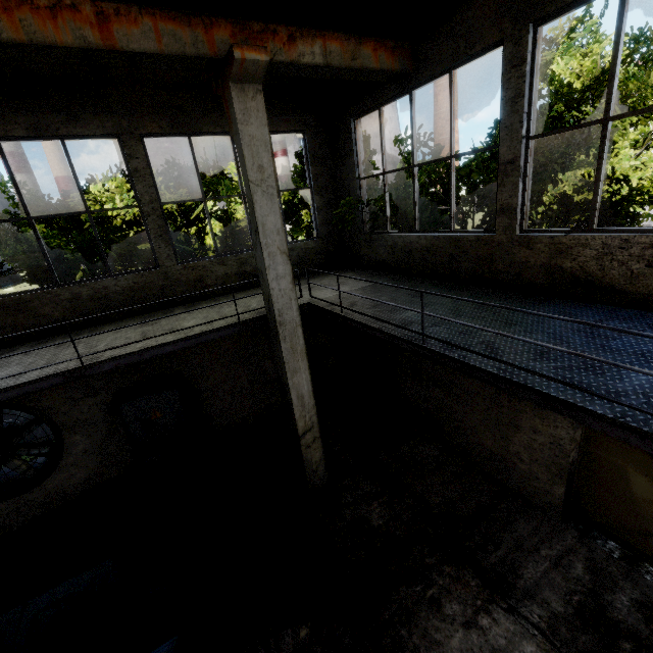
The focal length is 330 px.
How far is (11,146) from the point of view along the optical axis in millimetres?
57781

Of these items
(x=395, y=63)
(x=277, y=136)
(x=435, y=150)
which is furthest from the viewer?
(x=277, y=136)

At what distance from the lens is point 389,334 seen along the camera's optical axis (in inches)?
175

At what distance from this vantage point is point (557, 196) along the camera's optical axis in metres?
10.1

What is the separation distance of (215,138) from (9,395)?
75.6 metres

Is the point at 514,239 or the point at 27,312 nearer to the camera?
the point at 514,239

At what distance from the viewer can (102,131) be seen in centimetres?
621

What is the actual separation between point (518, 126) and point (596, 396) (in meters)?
4.07

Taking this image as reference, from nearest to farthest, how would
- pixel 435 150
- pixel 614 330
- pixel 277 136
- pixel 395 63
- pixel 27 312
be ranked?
pixel 614 330
pixel 395 63
pixel 27 312
pixel 435 150
pixel 277 136

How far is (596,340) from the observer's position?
3.50 m

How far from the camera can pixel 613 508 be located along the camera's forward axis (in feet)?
17.4

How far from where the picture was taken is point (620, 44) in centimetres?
361

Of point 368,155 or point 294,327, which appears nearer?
point 294,327

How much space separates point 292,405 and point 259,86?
523 cm

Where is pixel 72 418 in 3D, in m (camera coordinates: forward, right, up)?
(7.09, -5.50, -2.00)

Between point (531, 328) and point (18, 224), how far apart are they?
21.6m

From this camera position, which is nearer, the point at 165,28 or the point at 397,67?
the point at 165,28

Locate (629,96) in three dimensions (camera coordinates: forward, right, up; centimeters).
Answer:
(901, 835, 635)

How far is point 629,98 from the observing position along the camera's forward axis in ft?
29.7

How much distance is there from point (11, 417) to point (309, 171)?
11863mm

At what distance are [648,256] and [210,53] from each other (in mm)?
6006

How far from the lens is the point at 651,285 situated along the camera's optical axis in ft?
12.8

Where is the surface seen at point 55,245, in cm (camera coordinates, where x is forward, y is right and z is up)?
(1791, -1486, 445)
